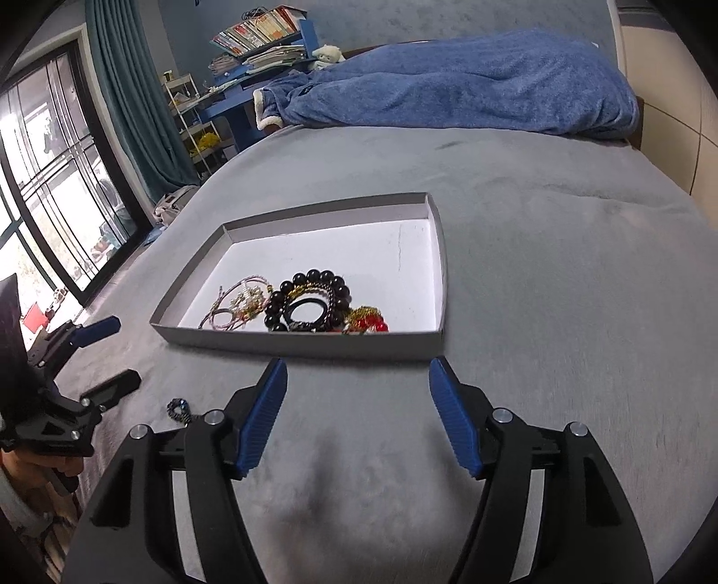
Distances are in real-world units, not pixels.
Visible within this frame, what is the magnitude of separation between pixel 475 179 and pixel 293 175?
37.5cm

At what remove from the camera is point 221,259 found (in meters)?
0.36

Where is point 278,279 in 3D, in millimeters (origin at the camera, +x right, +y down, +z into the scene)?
(-85, -16, 294)

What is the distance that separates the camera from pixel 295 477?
14.7 centimetres

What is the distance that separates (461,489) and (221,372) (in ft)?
0.69

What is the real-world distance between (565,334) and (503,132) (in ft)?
2.12

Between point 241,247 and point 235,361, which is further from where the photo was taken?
point 241,247

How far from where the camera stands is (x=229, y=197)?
552 millimetres

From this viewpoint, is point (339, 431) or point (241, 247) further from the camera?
point (241, 247)

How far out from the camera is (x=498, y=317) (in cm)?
20.1

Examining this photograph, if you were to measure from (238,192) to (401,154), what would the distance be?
37.1 cm

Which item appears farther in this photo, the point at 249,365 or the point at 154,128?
the point at 154,128

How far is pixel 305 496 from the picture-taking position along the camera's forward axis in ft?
0.45

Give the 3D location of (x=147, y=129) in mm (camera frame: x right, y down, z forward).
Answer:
(-1468, -1162, 1258)

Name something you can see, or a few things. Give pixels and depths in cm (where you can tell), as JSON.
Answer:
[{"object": "blue beaded bracelet", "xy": [179, 409]}, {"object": "black bead bracelet", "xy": [310, 298]}, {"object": "teal curtain", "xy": [130, 94]}, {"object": "shallow grey box", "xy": [313, 348], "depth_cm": 19.8}, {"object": "blue blanket", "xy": [448, 85], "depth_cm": 64.8}]

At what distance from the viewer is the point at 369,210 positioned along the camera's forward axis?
31.8cm

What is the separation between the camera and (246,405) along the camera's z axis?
0.264ft

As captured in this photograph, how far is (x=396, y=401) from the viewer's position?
0.17 m
